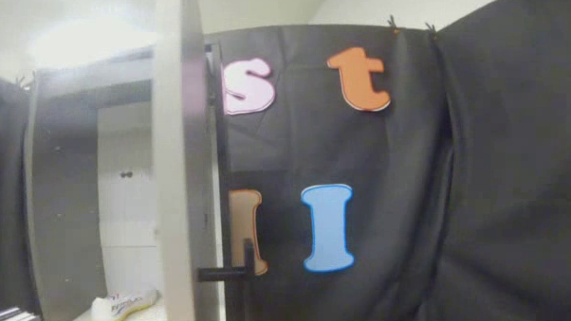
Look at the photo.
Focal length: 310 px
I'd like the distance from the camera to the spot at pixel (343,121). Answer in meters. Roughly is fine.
1.00 meters, roughly.

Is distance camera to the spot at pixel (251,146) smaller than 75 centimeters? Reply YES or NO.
NO

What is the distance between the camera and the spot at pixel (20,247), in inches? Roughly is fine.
It's roughly 33 inches from the lens.

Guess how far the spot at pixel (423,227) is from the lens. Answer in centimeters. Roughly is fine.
Depth: 94 centimeters.

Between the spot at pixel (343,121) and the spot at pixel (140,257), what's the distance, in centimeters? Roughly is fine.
77 centimeters

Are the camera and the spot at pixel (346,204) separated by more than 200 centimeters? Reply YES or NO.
NO

